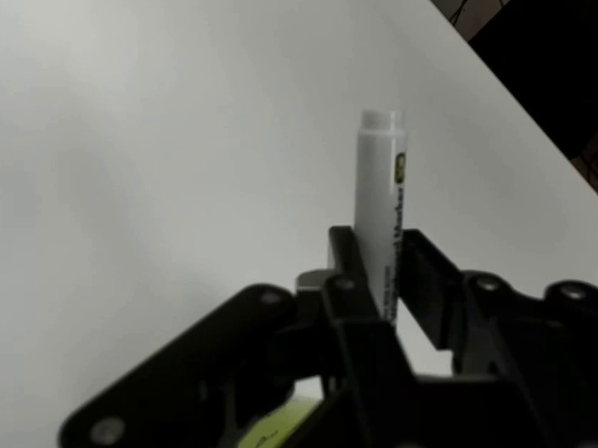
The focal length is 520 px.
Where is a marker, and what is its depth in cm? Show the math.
Location: (378, 172)
Edges: (355, 214), (401, 217)
Span in the image = √((401 - 355)² + (217 - 214)²) = 46 px
Physical span ≈ 1.5 cm
Depth = focal length · physical span / span in the image = 520 · 1.5 / 46 = 17.0 cm
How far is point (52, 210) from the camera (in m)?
0.29
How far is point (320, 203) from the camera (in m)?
0.33
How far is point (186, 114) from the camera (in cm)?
32.5
